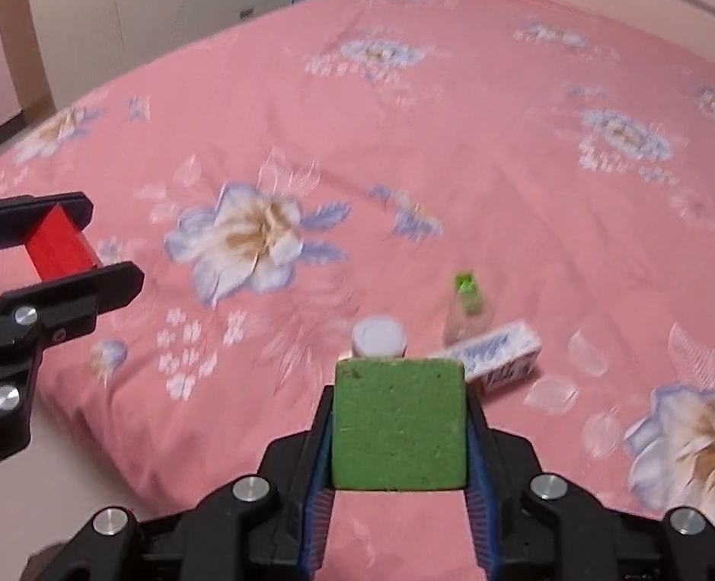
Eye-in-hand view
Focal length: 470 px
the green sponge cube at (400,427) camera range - 97 mm
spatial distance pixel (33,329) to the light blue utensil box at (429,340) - light blue utensil box not found
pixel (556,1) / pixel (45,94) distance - 2287 mm
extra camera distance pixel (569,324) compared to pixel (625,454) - 115 mm
